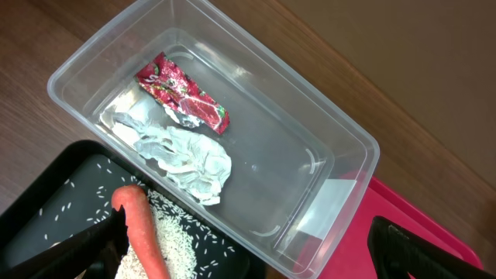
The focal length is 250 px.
the carrot at (128, 196) distance (gripper tips): 23.3 centimetres
gripper advance to level with the red wrapper at (163, 78): 27.5 centimetres
hand lateral shift for the red wrapper at (163, 78): 11.7 centimetres left
